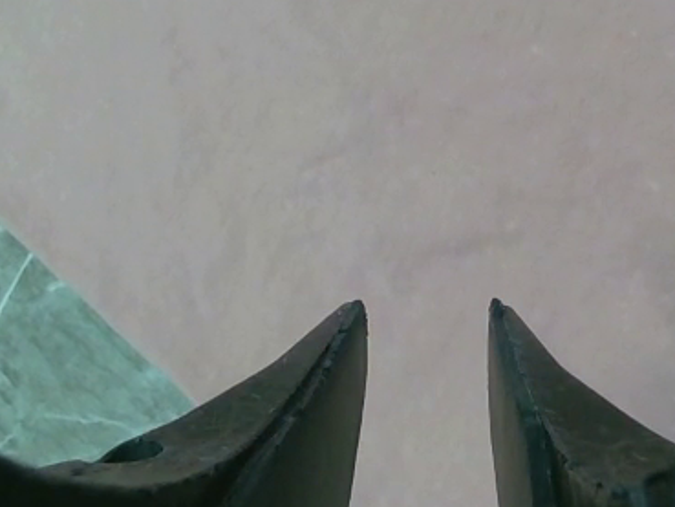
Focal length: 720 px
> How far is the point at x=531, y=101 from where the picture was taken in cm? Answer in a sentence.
The point at x=531, y=101 sits 24.3cm from the camera.
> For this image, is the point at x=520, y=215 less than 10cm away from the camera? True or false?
false
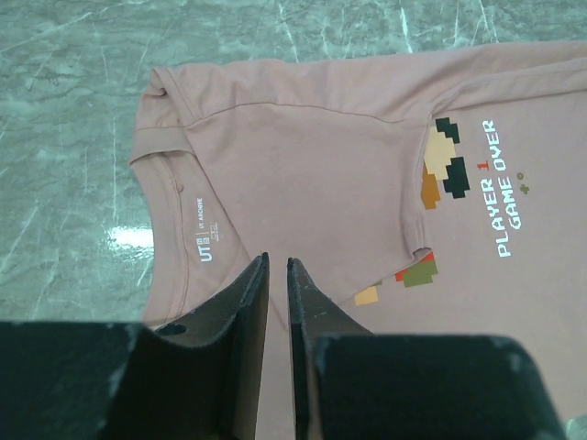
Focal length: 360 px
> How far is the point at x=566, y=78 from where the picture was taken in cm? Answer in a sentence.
The point at x=566, y=78 sits 39.9cm from the camera.
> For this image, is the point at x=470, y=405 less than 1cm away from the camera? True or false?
false
